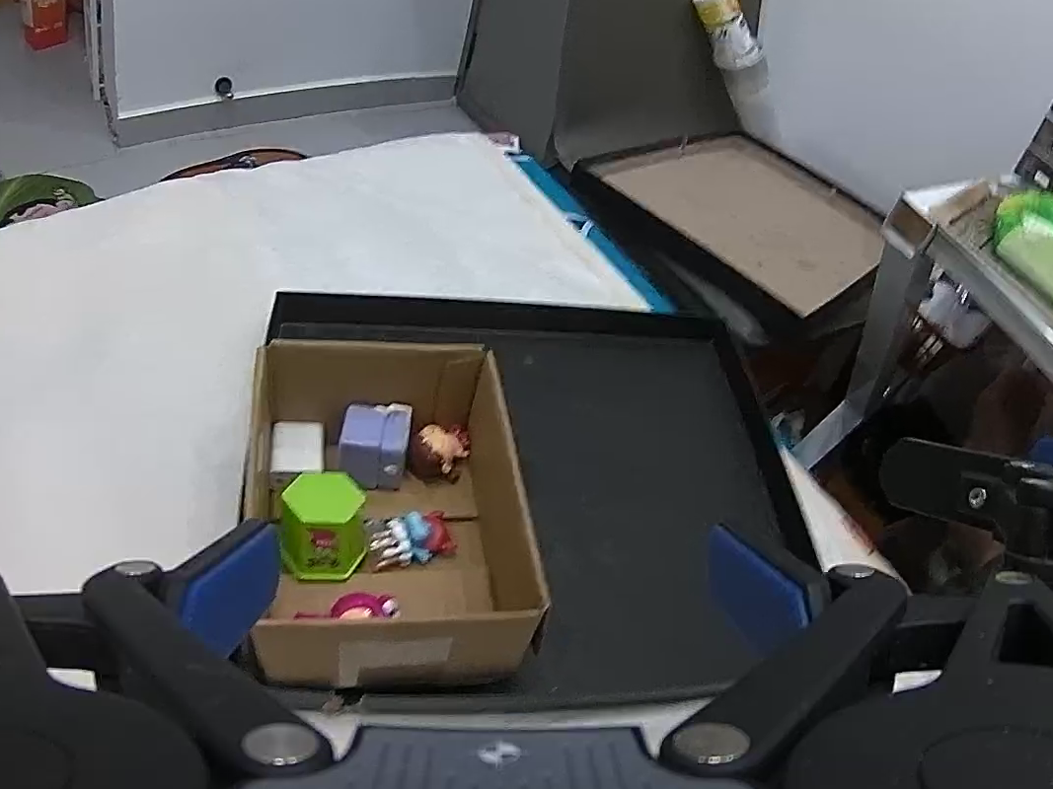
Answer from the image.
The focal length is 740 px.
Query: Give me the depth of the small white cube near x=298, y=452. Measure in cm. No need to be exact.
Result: 49
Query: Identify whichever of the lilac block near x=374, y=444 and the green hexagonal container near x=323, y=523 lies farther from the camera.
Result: lilac block
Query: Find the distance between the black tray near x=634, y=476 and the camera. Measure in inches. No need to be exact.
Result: 22
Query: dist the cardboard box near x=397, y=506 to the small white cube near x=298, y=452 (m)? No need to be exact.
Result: 0.08
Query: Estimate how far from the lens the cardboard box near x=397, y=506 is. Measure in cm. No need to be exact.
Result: 49
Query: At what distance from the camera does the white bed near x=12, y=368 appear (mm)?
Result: 517
